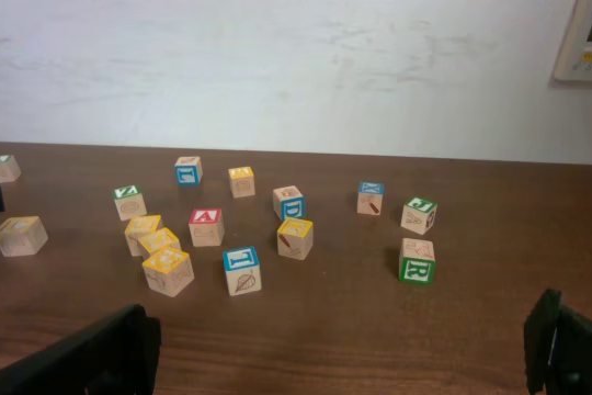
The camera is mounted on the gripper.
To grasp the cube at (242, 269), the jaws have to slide left.
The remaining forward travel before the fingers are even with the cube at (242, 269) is 19 centimeters.
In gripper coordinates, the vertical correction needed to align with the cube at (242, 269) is 12 centimeters down.
